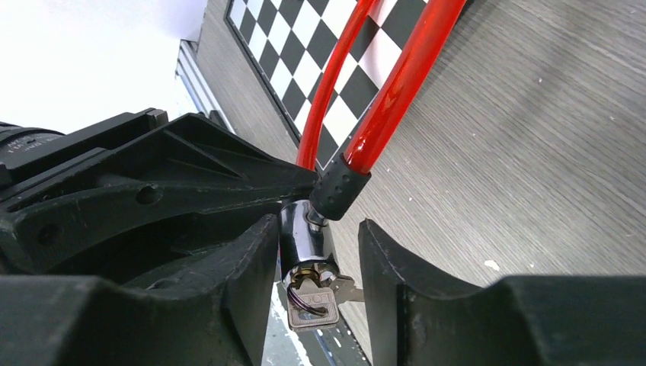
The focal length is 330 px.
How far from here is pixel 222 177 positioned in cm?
15.7

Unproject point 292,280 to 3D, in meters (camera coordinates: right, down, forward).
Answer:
(-0.013, 0.038, 0.130)

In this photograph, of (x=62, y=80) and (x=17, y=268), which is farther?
(x=62, y=80)

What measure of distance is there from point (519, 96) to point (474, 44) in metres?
0.050

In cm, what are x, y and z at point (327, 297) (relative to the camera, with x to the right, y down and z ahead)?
(0.1, 4.4, 12.8)

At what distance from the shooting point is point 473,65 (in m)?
0.237

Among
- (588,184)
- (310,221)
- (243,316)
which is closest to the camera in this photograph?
(243,316)

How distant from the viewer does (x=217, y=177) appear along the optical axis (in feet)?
0.514

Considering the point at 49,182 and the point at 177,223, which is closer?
the point at 49,182

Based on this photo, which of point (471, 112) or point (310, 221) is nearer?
point (310, 221)

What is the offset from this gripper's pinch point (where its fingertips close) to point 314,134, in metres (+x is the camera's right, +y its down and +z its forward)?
(-0.004, -0.050, 0.069)

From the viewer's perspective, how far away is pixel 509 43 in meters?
0.217

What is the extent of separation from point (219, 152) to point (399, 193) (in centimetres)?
17.9

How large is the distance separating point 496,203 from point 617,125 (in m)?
0.082

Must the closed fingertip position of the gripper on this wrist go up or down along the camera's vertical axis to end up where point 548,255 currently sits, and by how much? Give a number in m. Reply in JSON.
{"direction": "down", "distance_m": 0.030}

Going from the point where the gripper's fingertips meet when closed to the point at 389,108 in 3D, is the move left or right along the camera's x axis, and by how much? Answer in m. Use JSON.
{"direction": "right", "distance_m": 0.027}

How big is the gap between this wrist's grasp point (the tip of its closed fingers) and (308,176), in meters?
0.029

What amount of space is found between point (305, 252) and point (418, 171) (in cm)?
17.8

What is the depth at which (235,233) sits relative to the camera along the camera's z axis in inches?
6.60

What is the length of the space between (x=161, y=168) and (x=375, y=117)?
0.339 feet

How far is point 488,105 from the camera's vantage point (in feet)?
0.762

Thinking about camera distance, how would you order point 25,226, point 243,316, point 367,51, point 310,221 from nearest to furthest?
point 243,316, point 25,226, point 310,221, point 367,51

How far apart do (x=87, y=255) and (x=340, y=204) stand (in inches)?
4.22

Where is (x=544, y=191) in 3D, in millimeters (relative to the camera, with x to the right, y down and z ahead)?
(142, 4, 212)

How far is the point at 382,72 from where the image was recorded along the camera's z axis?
0.274m

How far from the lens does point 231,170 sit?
0.159 m

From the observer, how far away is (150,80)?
0.707m
